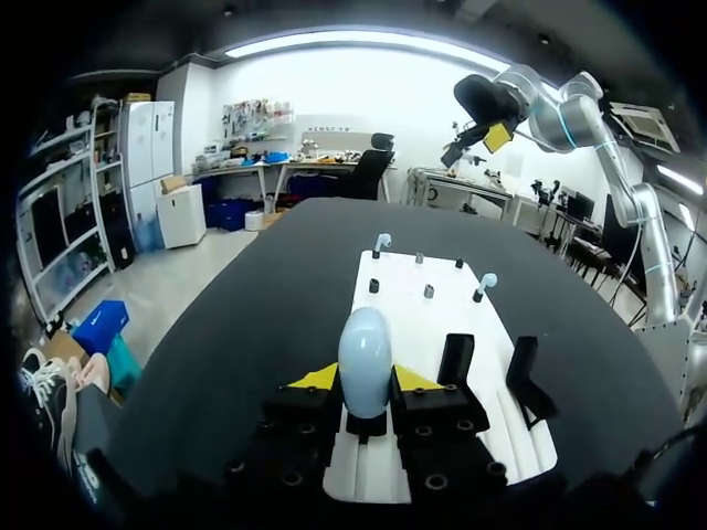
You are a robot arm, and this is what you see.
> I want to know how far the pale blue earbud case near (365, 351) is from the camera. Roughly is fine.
The camera is 0.09 m from the pale blue earbud case near (365, 351).
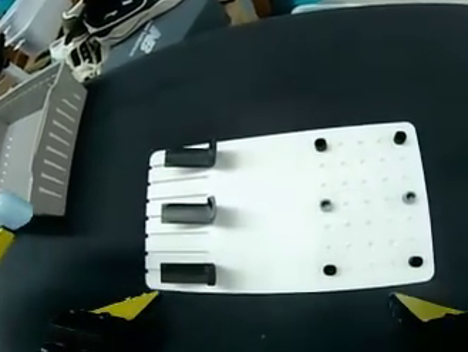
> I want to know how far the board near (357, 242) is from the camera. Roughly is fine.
The camera is 0.27 m from the board near (357, 242).
